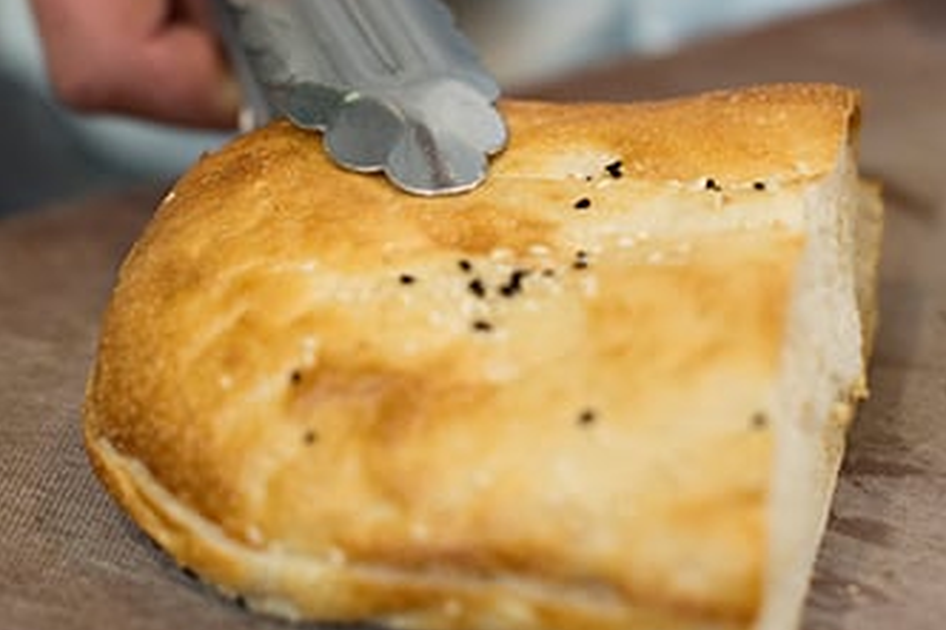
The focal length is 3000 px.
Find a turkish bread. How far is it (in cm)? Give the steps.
Position in the image: (508, 383)
Opposite edges: (86, 411), (867, 349)
Apparent size = √((867 − 86)² + (411 − 349)²) = 783 px
Real size ≈ 14.2 cm
Distance = focal length × real size ÷ apparent size = 3000 × 14.2 ÷ 783 = 54.4 cm
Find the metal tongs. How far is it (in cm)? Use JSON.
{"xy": [340, 38], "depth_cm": 60.5}
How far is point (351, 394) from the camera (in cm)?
54.1
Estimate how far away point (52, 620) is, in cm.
55.0
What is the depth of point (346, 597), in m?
0.539
